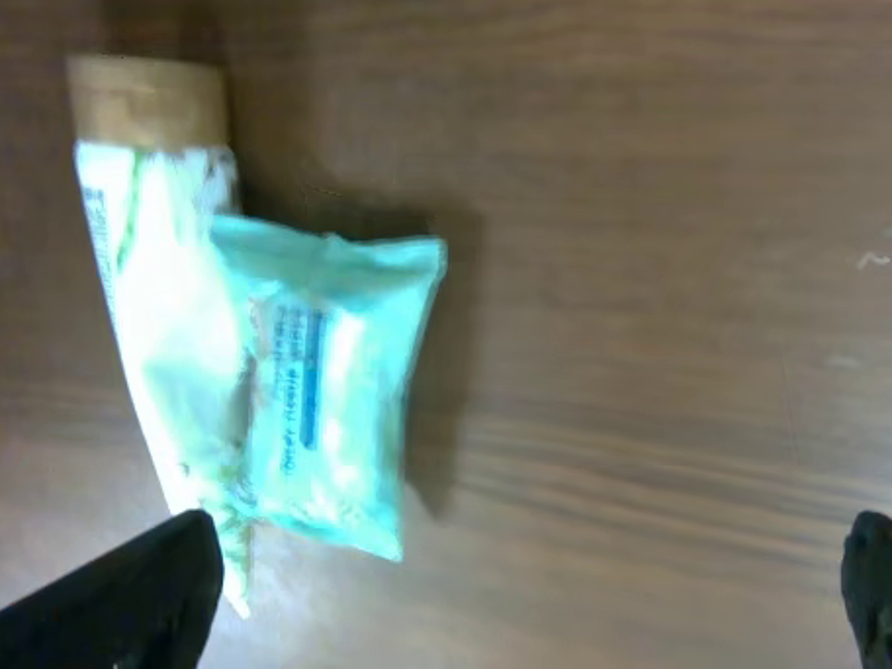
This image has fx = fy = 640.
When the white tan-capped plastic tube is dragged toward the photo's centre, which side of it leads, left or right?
right
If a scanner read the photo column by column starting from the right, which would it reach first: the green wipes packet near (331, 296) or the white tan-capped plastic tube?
the green wipes packet
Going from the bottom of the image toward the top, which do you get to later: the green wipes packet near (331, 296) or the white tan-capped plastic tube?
the white tan-capped plastic tube
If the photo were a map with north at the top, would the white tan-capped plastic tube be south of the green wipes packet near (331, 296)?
no
